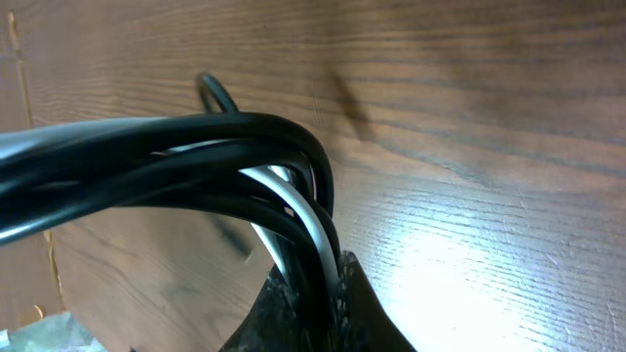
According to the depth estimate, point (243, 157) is 7cm from the camera.
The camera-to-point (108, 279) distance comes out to 57cm.
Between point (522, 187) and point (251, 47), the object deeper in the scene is point (251, 47).
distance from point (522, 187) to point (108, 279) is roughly 65cm
